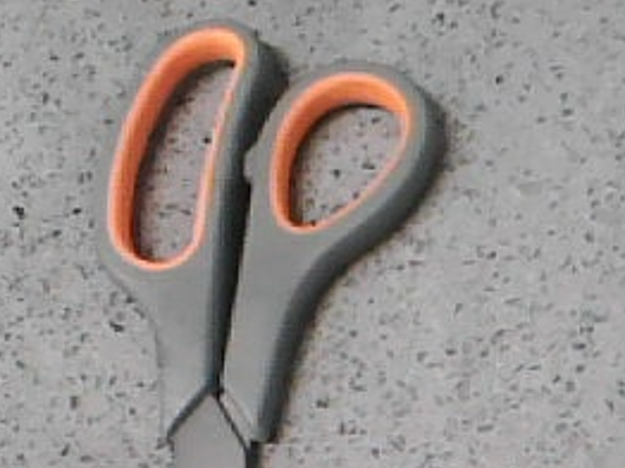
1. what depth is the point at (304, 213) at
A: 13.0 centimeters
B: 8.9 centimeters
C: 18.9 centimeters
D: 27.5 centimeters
D
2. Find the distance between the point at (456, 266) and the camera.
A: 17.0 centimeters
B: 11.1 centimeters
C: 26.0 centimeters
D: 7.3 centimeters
C
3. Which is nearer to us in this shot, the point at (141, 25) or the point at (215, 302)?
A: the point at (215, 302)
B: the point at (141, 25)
A
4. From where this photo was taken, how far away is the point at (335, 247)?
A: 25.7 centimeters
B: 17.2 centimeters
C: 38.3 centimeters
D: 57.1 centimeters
A
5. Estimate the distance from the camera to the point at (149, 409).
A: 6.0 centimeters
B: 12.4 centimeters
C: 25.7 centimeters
C
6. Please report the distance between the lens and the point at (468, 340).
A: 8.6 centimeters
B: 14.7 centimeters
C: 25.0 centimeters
C
